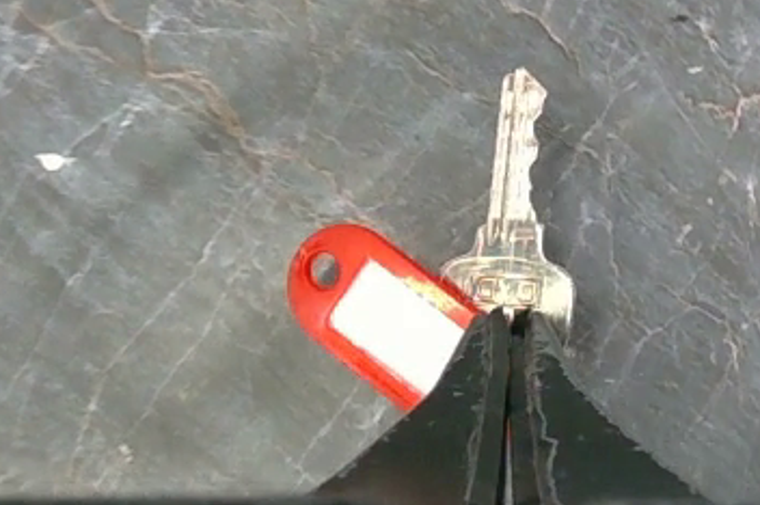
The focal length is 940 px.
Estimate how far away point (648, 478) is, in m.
0.082
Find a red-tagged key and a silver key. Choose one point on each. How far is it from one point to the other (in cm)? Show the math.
Red-tagged key: pixel (381, 311), depth ~ 15.7 cm
Silver key: pixel (501, 273), depth ~ 15.6 cm
Offset across the image ~ 2.1 cm
Depth offset = 15.7 - 15.6 = 0.1 cm
Distance = sqrt(offset across the image**2 + depth offset**2) = sqrt(2.1**2 + 0.1**2) = 2.1 cm
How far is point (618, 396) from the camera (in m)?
0.171
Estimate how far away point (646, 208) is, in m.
0.177
